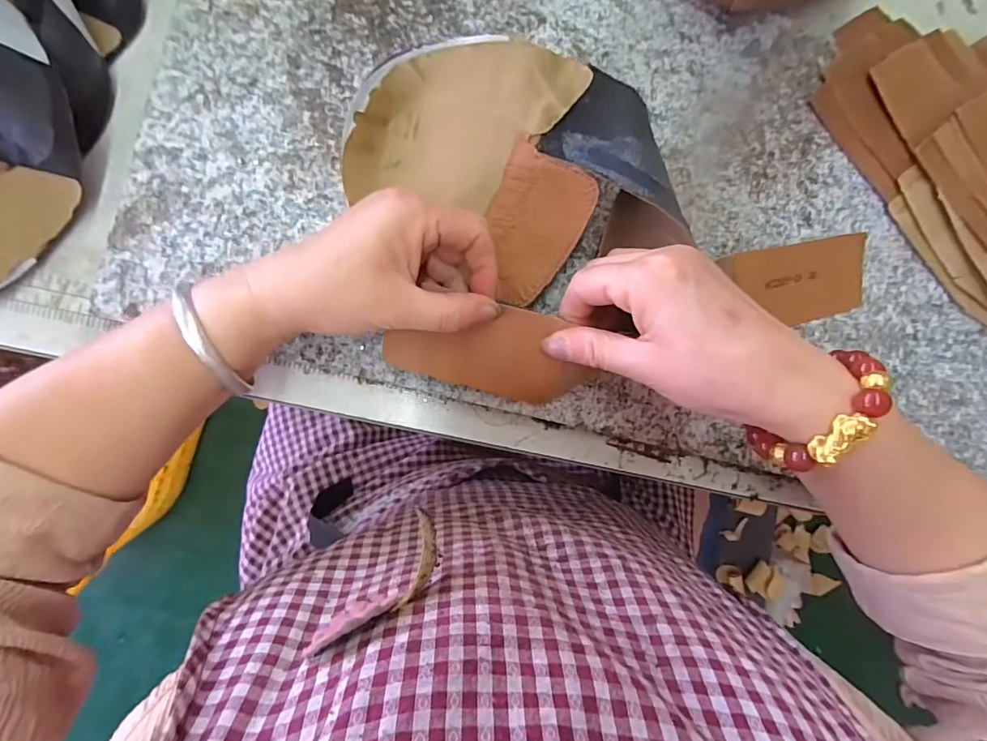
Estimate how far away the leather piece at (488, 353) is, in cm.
26.8
